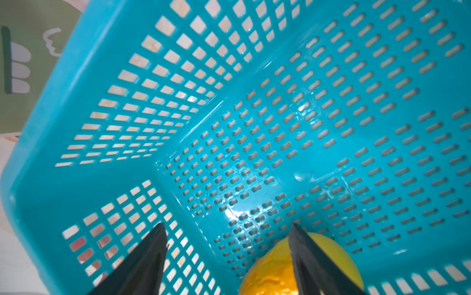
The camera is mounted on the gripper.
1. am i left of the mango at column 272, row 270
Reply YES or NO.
YES
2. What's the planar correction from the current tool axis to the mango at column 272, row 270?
3.3 cm right / 5.5 cm down
